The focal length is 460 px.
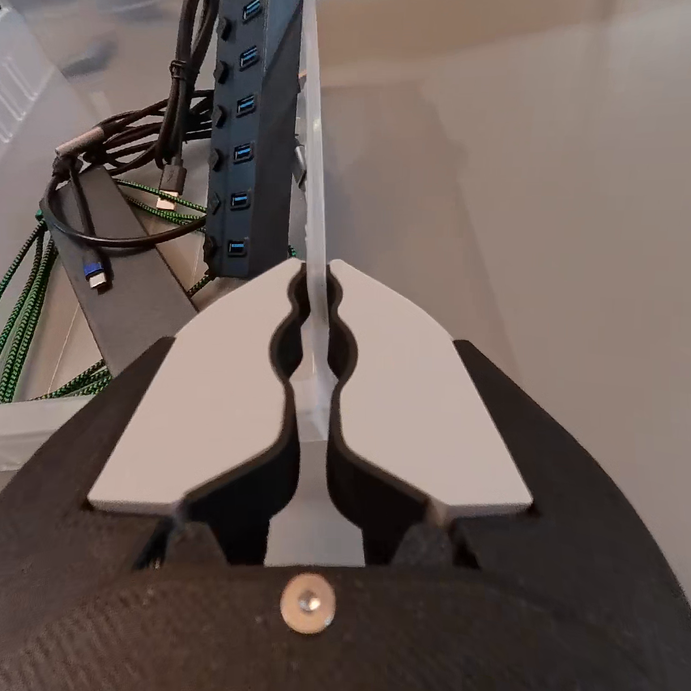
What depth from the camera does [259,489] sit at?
0.073 metres

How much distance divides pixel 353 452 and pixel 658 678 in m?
0.041

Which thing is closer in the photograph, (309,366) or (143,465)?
(143,465)

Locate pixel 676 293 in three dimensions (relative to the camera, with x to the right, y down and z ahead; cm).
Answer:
(14.7, -2.5, 21.3)

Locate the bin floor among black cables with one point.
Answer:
(184, 55)

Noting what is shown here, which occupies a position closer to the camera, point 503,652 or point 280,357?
point 503,652

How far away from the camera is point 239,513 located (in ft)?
0.239

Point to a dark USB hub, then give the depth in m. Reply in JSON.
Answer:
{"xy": [252, 102], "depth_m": 0.187}

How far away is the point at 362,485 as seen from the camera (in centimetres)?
7.3

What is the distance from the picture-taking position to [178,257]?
0.255 meters

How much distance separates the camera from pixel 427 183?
267 mm

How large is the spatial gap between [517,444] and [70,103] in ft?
1.248

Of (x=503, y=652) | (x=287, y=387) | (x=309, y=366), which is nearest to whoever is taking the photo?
(x=503, y=652)

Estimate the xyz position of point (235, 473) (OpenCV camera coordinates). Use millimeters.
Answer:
(-17, 19, 69)

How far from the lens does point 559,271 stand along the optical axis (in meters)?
0.226

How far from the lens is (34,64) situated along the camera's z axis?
0.278 meters

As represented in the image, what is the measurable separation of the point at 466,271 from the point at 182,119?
0.588ft

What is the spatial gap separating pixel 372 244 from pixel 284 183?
2.82 inches

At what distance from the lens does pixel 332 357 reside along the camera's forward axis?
0.106 m
